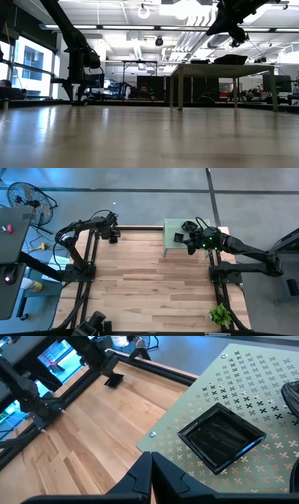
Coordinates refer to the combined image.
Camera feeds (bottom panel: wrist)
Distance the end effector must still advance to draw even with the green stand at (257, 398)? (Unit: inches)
About 4 in
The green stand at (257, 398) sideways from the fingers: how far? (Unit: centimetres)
14 cm to the right
